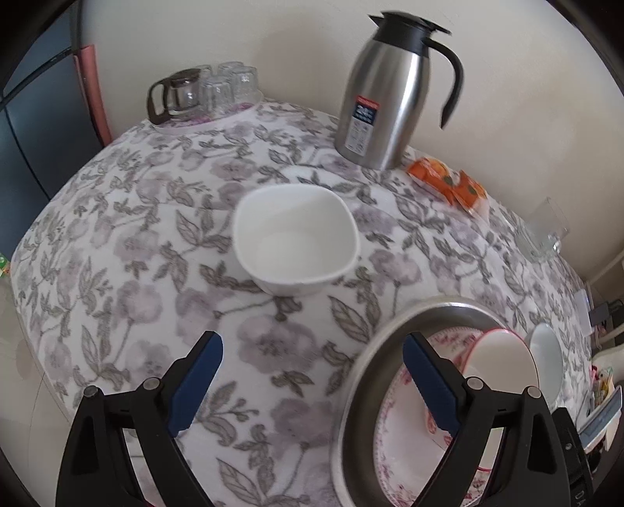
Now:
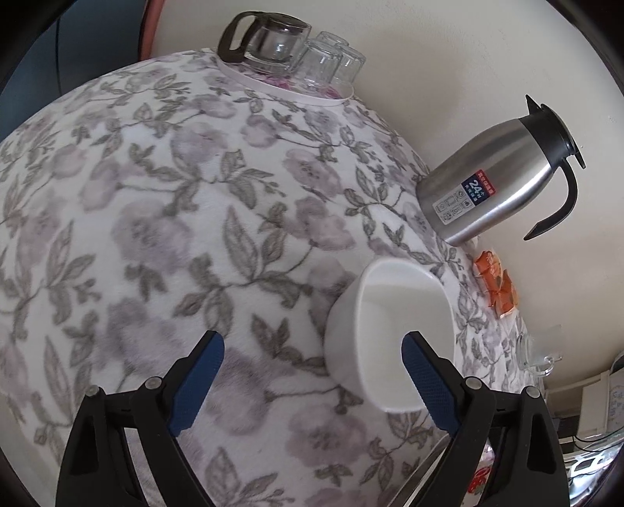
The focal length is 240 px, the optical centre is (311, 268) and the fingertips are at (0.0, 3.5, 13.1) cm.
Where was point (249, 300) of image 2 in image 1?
[197, 256]
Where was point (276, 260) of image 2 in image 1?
[211, 228]
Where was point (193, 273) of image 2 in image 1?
[162, 254]
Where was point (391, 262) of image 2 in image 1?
[263, 190]
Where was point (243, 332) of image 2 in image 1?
[195, 276]
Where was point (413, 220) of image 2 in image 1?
[331, 165]
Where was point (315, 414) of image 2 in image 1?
[257, 323]
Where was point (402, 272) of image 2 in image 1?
[283, 195]
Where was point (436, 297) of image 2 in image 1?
[326, 202]
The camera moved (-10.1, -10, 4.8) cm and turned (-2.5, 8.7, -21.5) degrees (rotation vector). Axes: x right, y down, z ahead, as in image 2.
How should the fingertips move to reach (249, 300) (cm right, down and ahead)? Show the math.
In image 1: (197, 256)
Lens distortion: too large to triangulate
Estimated depth ≈ 17.5 cm
Right of the camera = (x - centre x) * depth / focal length = (249 - 311) * 17.5 / 240 = -4.5 cm
Down from the camera = (y - centre y) * depth / focal length = (300 - 268) * 17.5 / 240 = 2.3 cm
Offset = (right, down, depth) - fingertips = (-4.5, 2.3, 17.5) - (0.0, 3.5, 13.1) = (-4.5, -1.2, 4.4) cm
If I closed now, would that point be between the fingertips? no
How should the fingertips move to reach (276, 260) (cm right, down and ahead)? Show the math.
In image 1: (211, 228)
Lens distortion: too large to triangulate
Estimated depth ≈ 19.5 cm
Right of the camera = (x - centre x) * depth / focal length = (276 - 311) * 19.5 / 240 = -2.8 cm
Down from the camera = (y - centre y) * depth / focal length = (260 - 268) * 19.5 / 240 = -0.7 cm
Offset = (right, down, depth) - fingertips = (-2.8, -0.7, 19.5) - (0.0, 3.5, 13.1) = (-2.8, -4.2, 6.4) cm
If I closed now, would that point be between the fingertips? no
